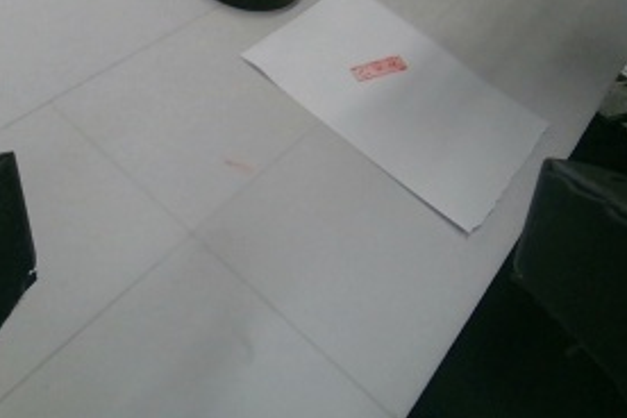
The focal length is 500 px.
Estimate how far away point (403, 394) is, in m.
0.187
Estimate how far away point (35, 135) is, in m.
0.213
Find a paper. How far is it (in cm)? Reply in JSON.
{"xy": [412, 116], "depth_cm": 26.2}
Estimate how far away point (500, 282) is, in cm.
23.5
